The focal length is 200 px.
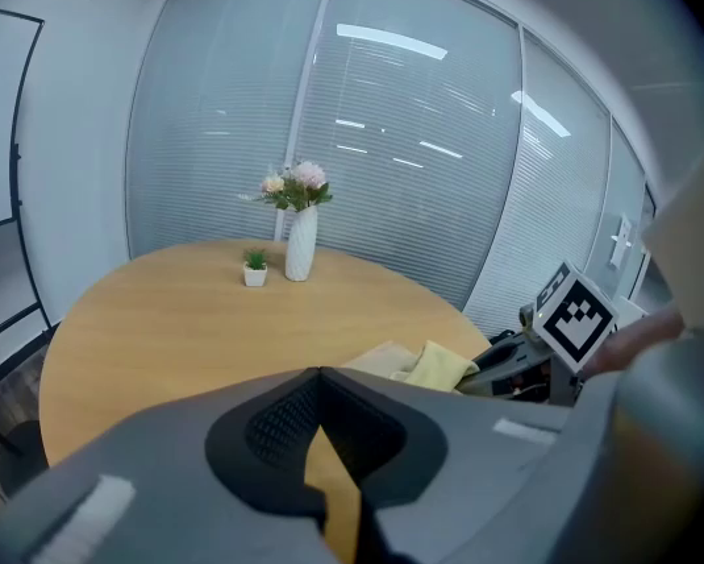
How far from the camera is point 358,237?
92.8cm

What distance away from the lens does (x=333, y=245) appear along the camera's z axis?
93.5 cm

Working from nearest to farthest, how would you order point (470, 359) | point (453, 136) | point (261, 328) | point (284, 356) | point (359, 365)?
point (359, 365) → point (284, 356) → point (261, 328) → point (470, 359) → point (453, 136)

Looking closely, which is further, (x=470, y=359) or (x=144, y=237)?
(x=144, y=237)

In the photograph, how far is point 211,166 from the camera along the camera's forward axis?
2.370 ft

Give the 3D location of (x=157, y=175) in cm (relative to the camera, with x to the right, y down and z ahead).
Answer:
(-104.6, -58.5, 68.9)

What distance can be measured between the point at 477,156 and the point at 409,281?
0.720 m

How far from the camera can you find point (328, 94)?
2.171ft

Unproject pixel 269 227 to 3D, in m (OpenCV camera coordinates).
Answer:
(-0.388, -0.260, 0.861)

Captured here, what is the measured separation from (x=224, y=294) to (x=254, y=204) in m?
0.625

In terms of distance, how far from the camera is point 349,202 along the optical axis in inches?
33.87

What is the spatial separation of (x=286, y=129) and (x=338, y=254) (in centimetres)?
61.2

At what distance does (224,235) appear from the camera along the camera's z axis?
85.6cm

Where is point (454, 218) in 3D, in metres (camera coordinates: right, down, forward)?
(0.513, -0.308, 0.921)

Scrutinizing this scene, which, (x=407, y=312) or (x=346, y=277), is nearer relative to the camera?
(x=407, y=312)

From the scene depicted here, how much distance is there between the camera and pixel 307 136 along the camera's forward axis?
731mm

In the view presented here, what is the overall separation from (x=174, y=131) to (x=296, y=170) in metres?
0.978

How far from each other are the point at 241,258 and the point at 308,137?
615 mm

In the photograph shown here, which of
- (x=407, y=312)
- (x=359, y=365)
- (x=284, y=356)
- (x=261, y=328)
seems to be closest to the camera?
(x=359, y=365)

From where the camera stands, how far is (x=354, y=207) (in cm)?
87.2

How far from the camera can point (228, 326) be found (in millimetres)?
292

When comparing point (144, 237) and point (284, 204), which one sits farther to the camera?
point (144, 237)

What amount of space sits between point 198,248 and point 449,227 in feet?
3.559
